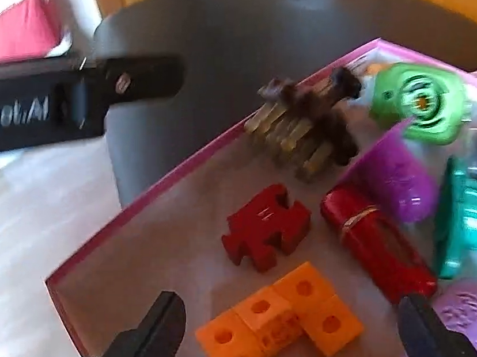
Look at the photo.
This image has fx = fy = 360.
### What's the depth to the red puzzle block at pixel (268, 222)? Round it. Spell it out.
Eighteen centimetres.

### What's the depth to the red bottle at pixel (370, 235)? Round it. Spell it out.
Sixteen centimetres.

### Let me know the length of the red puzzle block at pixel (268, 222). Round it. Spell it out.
Five centimetres.

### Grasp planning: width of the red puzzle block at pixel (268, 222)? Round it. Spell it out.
Three centimetres.

